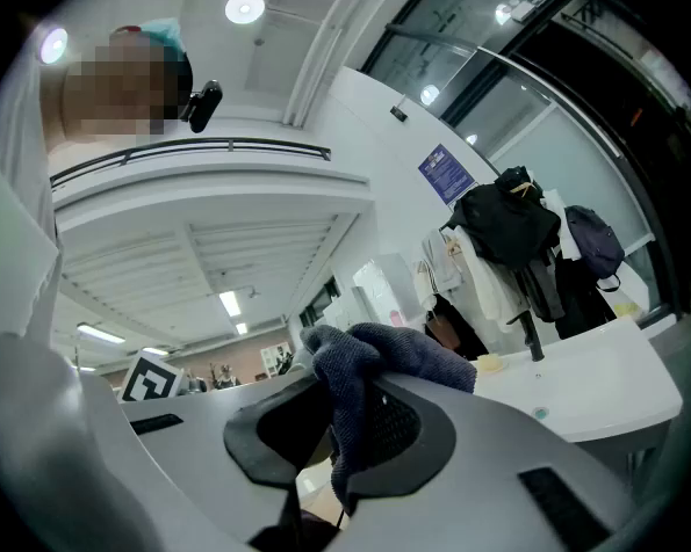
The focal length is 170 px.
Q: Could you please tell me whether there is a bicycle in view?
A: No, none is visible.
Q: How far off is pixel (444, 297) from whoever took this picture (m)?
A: 1.18
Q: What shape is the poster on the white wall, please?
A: The poster is rectangular.
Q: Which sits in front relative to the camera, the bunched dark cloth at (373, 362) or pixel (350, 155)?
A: bunched dark cloth at (373, 362)
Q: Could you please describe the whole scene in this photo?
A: This is a wide, fisheye view of a bright indoor space with white walls, ceiling lights and a railing on an upper level. A dark cloth is at the gripper in the foreground, with a white sink on the right and clothes and a bag hanging above it. A person with a blurred face is at the upper left.
